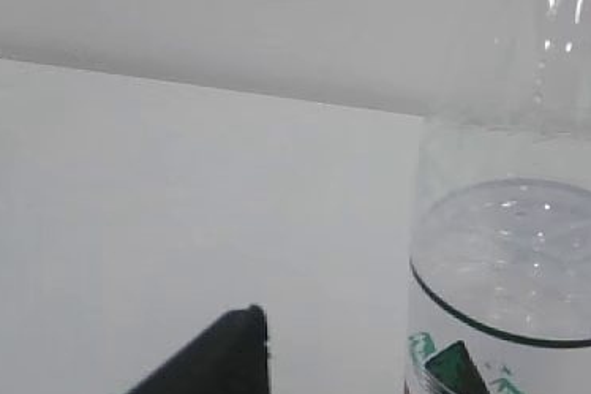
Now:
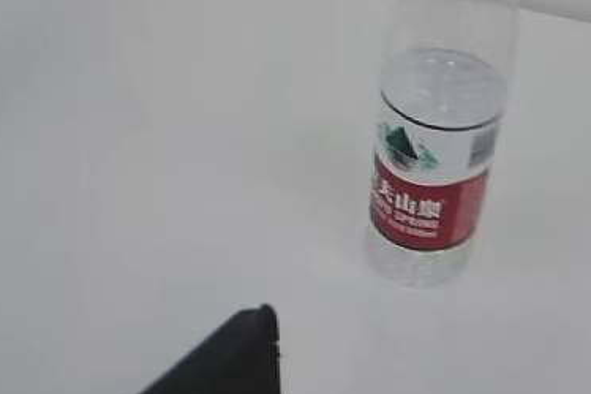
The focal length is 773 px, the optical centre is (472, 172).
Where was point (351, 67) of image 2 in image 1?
[370, 241]
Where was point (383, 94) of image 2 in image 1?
[418, 274]
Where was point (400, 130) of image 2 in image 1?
[458, 350]
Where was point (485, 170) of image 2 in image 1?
out of view
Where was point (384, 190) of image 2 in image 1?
out of view
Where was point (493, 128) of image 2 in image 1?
out of view
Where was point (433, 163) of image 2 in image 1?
out of view
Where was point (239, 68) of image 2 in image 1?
[204, 256]
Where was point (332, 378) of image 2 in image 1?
out of view
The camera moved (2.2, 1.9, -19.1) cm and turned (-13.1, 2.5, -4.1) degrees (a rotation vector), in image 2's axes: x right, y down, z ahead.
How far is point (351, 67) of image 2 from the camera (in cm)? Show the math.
In image 1: (370, 241)
Lens distortion: small
With the camera's turn undone = (370, 241) rotated by (13.1, -2.5, 4.1) degrees = (336, 55)
Parallax in x = 336 - 351 = -15 px
Pixels from centre = 336 - 472 = -136 px
Depth = (focal length * move right - pixels from centre * move ahead) / parallax = (773 * 2.2 - (-136) * (-19.1)) / (-15) = (1700.6 - 2597.6) / (-15) = -897 / (-15) = 59.8 cm
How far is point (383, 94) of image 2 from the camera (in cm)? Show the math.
In image 1: (418, 274)
Lens distortion: small
With the camera's turn undone = (418, 274) rotated by (13.1, -2.5, 4.1) degrees = (383, 91)
Parallax in y = 91 - 94 = -3 px, too small to triangulate
Depth by eye ≈ 37.6 cm
